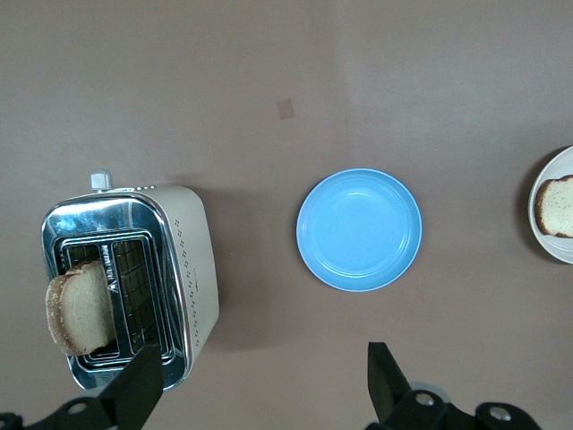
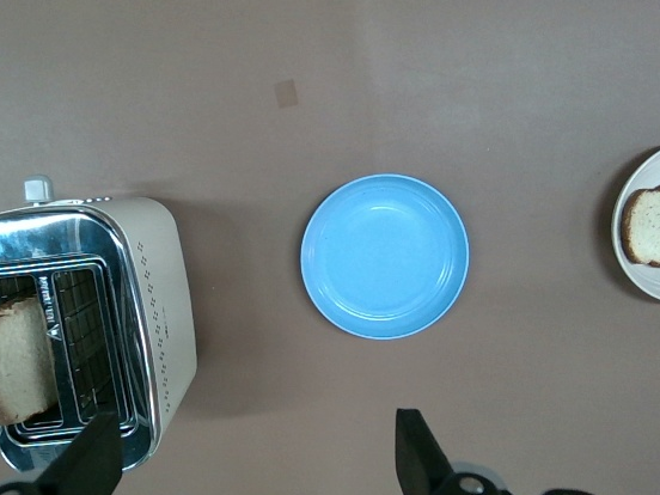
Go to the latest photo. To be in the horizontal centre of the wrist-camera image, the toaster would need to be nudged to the right.
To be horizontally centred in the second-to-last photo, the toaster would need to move right.
